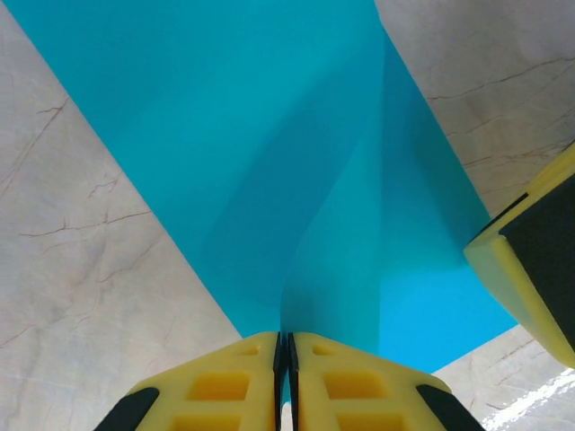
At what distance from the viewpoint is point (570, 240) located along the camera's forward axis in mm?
67

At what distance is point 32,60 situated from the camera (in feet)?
0.369

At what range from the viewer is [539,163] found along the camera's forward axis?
116 millimetres

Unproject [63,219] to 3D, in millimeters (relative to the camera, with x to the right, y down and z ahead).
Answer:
(-75, 1, 120)

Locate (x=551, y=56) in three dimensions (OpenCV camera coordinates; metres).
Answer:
(0.085, -0.051, 0.111)

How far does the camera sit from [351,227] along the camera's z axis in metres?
0.117

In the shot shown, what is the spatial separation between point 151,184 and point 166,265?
0.092 ft

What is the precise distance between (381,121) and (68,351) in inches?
5.36

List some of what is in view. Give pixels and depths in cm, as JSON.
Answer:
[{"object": "sheet", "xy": [341, 224], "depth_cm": 11.7}]

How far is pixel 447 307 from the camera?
123mm

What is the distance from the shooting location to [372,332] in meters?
0.123

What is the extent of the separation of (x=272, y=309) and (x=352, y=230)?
39 millimetres

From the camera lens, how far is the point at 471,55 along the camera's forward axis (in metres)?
0.111

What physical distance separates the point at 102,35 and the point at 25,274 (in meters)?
0.086

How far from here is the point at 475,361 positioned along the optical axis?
0.412 ft
